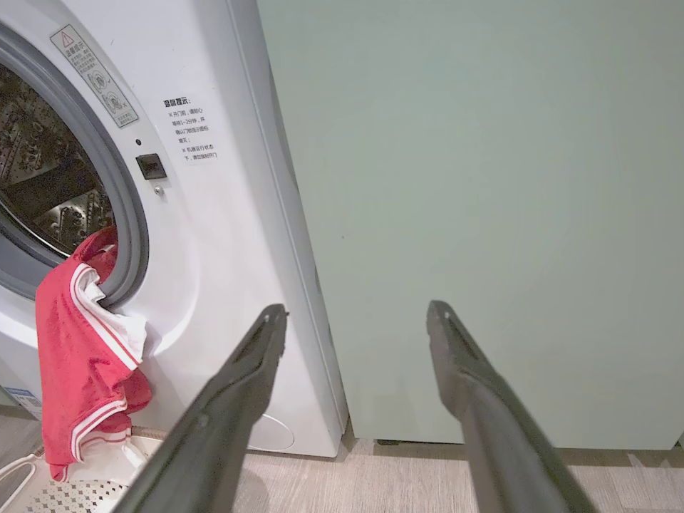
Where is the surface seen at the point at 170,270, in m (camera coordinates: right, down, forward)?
(-0.189, 0.016, 0.386)

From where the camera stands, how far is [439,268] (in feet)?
1.02

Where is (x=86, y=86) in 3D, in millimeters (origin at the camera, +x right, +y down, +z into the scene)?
(-214, -142, 287)

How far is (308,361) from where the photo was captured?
411mm

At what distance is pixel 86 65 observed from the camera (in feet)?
0.91

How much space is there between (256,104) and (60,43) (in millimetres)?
165

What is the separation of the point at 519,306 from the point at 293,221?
227 millimetres

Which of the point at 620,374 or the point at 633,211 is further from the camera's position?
the point at 620,374

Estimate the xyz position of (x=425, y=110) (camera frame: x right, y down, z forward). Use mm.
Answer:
(59, -104, 244)

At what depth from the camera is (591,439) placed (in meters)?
0.41

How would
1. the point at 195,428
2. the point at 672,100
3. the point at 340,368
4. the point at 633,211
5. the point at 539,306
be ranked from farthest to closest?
the point at 340,368 > the point at 539,306 > the point at 633,211 > the point at 672,100 > the point at 195,428

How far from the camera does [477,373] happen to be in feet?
0.26

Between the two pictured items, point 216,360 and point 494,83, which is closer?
point 494,83

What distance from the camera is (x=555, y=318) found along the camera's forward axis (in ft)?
1.06

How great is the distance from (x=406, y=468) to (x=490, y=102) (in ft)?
1.70

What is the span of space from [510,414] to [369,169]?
229mm

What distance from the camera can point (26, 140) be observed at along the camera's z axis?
570mm

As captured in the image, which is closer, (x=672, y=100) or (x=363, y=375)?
(x=672, y=100)

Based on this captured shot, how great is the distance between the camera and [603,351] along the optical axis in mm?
335

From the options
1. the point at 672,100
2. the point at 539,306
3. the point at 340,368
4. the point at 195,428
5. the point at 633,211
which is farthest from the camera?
the point at 340,368

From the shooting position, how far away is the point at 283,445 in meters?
0.53

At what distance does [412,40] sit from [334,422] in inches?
18.87
